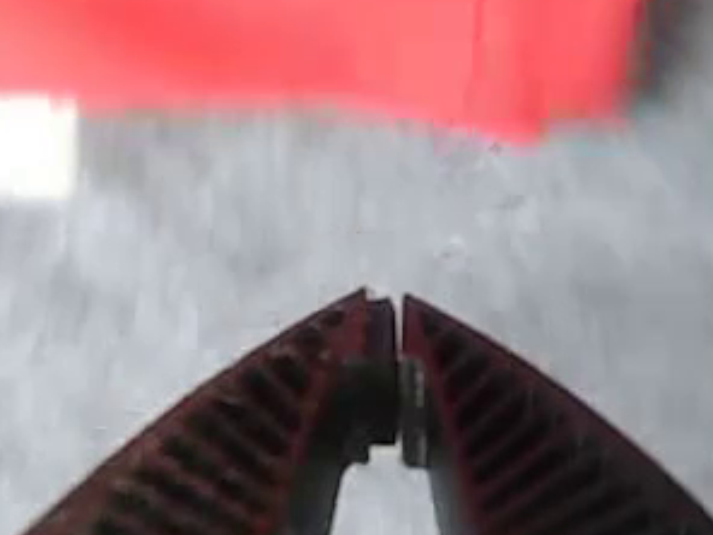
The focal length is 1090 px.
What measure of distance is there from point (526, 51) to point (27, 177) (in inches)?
3.07

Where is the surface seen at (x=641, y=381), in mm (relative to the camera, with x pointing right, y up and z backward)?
(47, -19, -178)

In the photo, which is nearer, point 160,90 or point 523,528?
point 523,528

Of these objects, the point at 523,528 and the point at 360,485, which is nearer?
the point at 523,528

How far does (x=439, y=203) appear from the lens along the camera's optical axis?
161mm

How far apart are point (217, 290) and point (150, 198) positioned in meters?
0.02

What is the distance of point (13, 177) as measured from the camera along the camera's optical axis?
0.17 m

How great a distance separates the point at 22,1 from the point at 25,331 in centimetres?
6.2

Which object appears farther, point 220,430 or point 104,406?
point 104,406

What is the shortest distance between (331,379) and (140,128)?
60mm

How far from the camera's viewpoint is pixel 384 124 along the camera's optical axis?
154 mm

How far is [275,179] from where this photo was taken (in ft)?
0.54

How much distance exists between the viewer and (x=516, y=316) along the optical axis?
17.3cm

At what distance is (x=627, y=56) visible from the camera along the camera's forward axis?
141mm

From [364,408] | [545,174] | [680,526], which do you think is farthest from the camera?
[545,174]

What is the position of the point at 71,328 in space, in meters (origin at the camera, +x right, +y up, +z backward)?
(-0.047, -0.010, -0.189)

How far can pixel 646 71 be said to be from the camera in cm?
14.3

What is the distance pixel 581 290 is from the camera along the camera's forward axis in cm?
16.8

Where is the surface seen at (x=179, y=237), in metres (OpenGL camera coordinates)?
(-0.027, 0.005, -0.173)

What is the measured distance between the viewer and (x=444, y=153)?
155 mm

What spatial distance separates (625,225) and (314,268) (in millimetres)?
49

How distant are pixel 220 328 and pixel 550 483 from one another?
0.304 ft

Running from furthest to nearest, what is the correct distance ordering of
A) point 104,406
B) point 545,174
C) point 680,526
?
point 104,406 > point 545,174 > point 680,526
